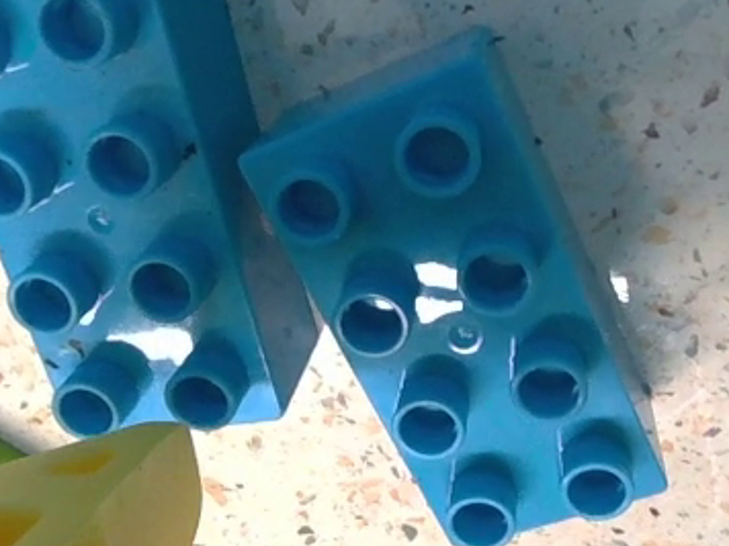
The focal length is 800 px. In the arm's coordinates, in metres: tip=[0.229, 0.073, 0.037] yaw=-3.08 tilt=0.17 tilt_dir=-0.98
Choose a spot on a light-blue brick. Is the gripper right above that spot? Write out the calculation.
Light-blue brick: pixel (449, 289)
Going straight down, the gripper lands at: (472, 417)
Gap right in the image ≈ -0.003 m
Gap up in the image ≈ 0.017 m
Image right, in the arm's axes = (cos(yaw), sin(yaw)) = (cos(-3.08), sin(-3.08)) = (-0.998, -0.062)
Image up, in the arm's axes = (-sin(yaw), cos(yaw)) = (0.062, -0.998)
Move = gap right × image right + gap up × image up = -0.003 × (-0.998, -0.062) + 0.017 × (0.062, -0.998) = (0.004, -0.017) m
New position = tip + move = (0.229, 0.073) + (0.004, -0.017) = (0.233, 0.056) m
Distance to move = √(0.004² + (-0.017)²) = 0.017 m
Lined up (within 0.02 m)? 0.017 < 0.02, so yes
